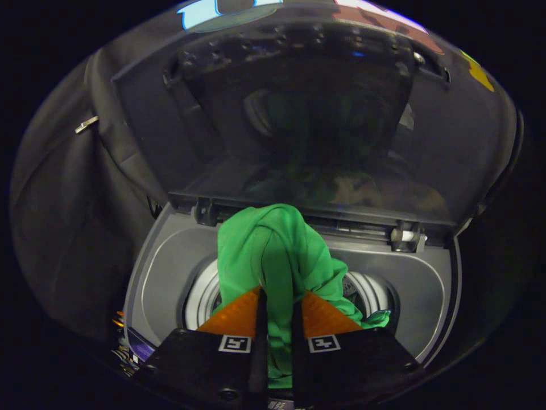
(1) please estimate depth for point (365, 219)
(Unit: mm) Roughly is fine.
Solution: Measured from the camera, point (365, 219) is 161 mm away.
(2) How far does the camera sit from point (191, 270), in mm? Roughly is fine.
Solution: The camera is separated from point (191, 270) by 227 mm.
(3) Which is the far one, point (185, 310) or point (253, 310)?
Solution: From the camera's viewpoint, the farther of point (185, 310) and point (253, 310) is point (185, 310).
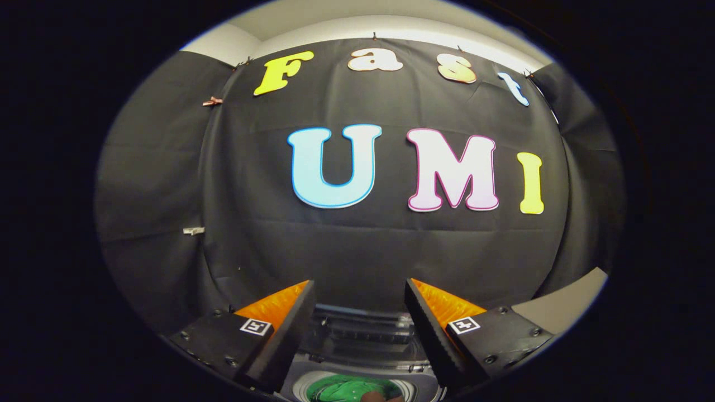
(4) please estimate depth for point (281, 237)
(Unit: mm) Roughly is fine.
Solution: Measured from the camera, point (281, 237) is 604 mm away.
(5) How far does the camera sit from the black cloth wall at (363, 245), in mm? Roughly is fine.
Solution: The camera is separated from the black cloth wall at (363, 245) by 587 mm.
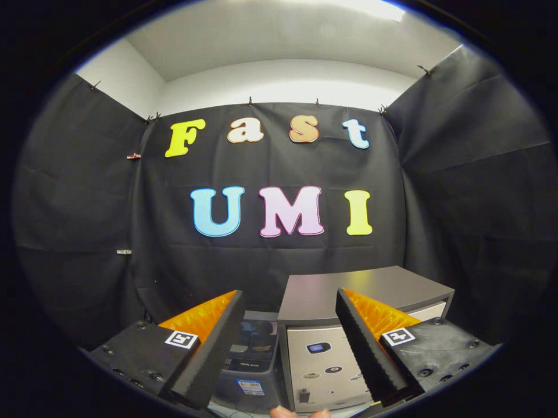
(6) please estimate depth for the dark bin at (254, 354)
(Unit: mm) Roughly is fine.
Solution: Measured from the camera, the dark bin at (254, 354) is 394 mm away.
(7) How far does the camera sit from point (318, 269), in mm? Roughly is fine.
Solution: The camera is separated from point (318, 269) by 1000 mm.
